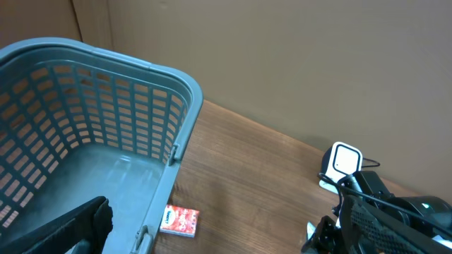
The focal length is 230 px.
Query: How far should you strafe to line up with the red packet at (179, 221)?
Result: Left 9.7 centimeters.
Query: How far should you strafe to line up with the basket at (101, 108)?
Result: Left 24.8 centimeters.
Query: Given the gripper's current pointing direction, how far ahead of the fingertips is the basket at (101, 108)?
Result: About 35.0 centimeters.
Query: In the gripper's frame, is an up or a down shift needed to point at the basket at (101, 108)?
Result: Down.
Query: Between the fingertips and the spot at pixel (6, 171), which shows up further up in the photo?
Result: The spot at pixel (6, 171).
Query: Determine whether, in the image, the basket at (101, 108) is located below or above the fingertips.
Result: Above.
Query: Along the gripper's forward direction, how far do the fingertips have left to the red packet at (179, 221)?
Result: About 26.9 centimeters.
